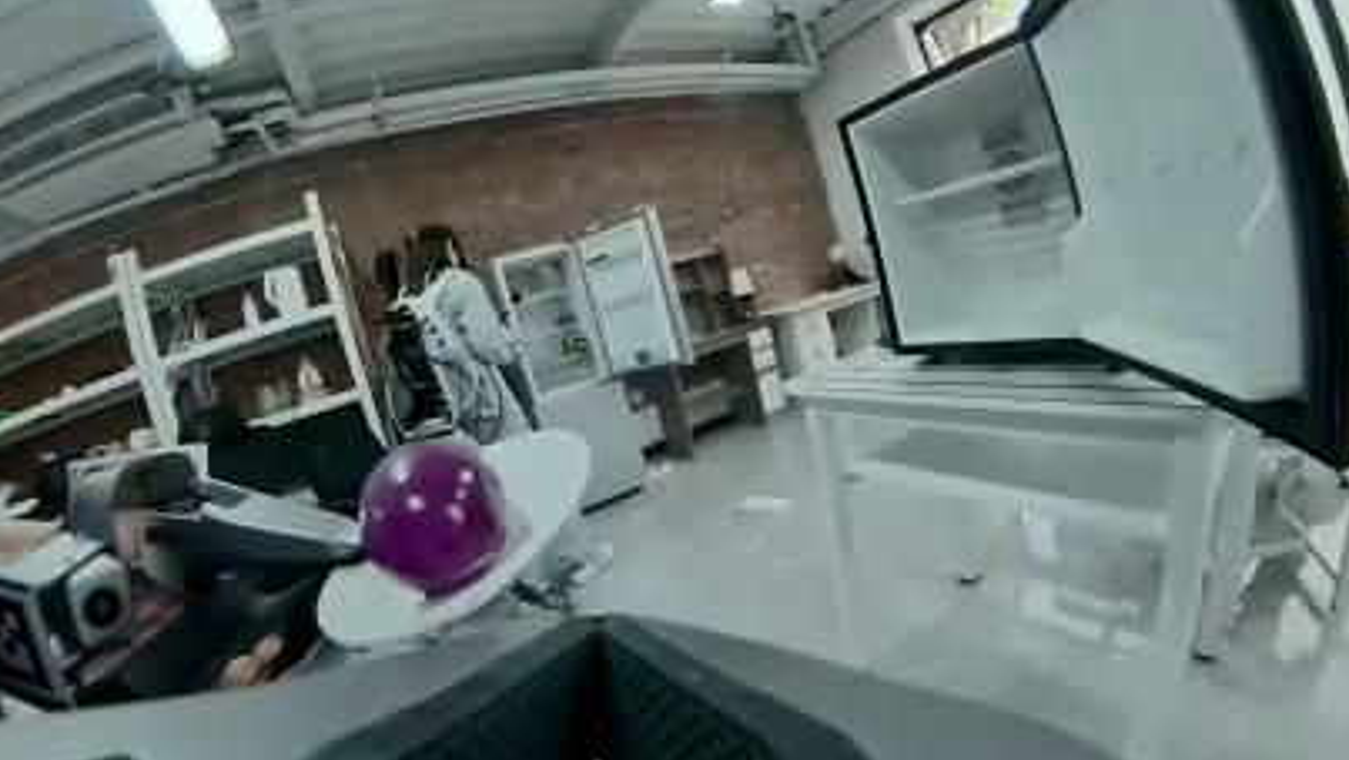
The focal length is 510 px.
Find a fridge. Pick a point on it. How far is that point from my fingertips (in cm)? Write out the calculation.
Where the fingertips would meet: at (576, 603), depth ≈ 10.7 cm
Fridge: at (594, 306), depth ≈ 276.9 cm
Ahead = object depth - fingertip depth = 276.9 - 10.7 = 266.2 cm
Right of the fingertips ≈ -6.8 cm
Down from the fingertips ≈ -37.6 cm
Straight-line distance = √(ahead² + right² + down²) = √(266.2² + (-6.8)² + (-37.6)²) = 268.9 cm
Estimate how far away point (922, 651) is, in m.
1.081
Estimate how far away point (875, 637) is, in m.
1.201
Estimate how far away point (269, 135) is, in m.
2.460
